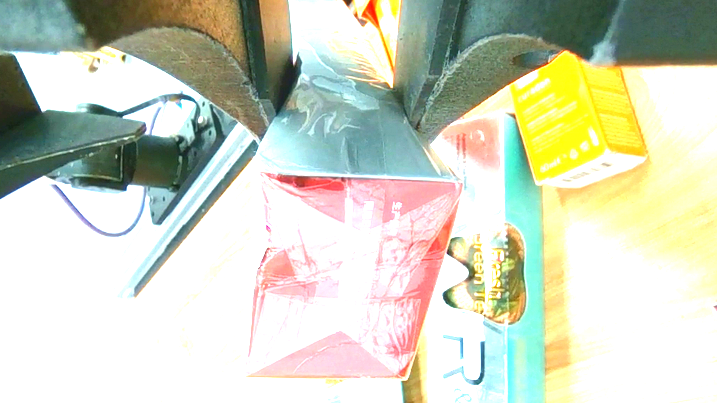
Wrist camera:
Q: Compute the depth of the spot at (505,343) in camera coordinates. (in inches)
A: 9.3
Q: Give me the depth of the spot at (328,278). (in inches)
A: 3.6
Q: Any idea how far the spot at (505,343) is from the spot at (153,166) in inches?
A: 17.9
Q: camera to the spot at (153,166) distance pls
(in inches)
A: 22.1
